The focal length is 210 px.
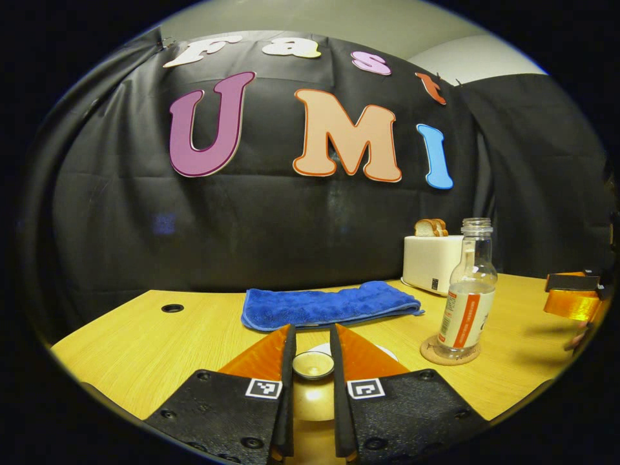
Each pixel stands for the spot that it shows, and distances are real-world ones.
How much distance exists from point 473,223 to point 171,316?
0.524m

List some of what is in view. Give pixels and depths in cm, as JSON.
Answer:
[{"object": "teacup lid", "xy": [312, 365], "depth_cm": 10.3}, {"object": "folded blue towel", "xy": [330, 305], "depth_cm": 32.7}]

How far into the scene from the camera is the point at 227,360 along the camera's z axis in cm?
20.1

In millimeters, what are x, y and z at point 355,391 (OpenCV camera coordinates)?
(18, 74, 59)

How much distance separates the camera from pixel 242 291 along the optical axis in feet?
1.690

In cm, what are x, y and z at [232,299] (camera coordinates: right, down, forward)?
(-19.1, 18.6, 45.4)

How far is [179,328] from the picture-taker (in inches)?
10.66

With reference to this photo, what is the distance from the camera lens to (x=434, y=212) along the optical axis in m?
0.615

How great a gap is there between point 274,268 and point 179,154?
43.5 centimetres

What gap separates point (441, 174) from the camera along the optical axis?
616mm

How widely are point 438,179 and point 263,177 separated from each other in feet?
1.922

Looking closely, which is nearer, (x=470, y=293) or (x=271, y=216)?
(x=470, y=293)

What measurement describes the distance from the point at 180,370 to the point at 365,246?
1.751ft

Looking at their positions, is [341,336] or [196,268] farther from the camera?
[196,268]

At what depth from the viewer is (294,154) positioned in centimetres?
49.0

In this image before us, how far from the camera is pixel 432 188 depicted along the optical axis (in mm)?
610

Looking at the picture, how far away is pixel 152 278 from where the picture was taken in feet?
1.453

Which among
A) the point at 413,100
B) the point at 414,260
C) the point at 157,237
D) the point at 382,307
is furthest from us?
the point at 413,100
